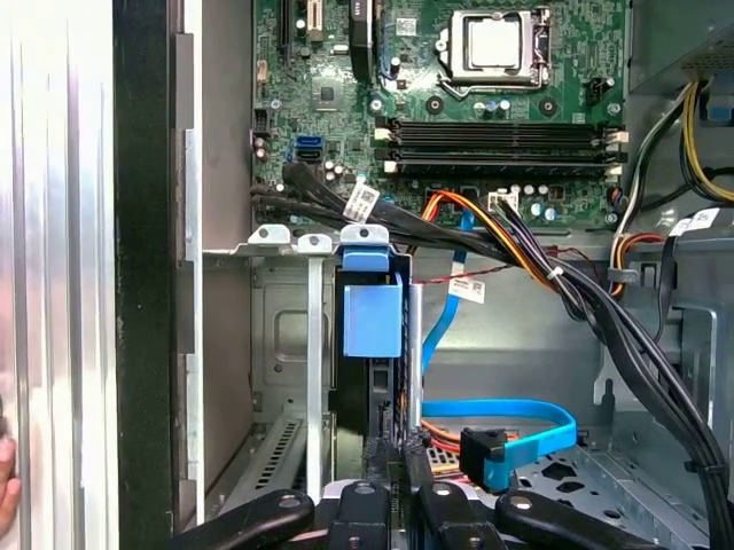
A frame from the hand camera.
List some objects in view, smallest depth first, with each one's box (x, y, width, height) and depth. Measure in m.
blue flat cable: [422, 399, 155, 91], 0.143 m
blue plastic latch: [342, 245, 48, 28], 0.159 m
blue plastic latch: [343, 284, 60, 75], 0.164 m
black cable bundle: [252, 164, 482, 386], 0.207 m
yellow cable: [442, 191, 112, 99], 0.251 m
blue flat cable: [422, 210, 52, 166], 0.259 m
yellow cable: [423, 192, 19, 28], 0.267 m
yellow cable: [682, 82, 52, 120], 0.281 m
green motherboard: [253, 0, 373, 229], 0.298 m

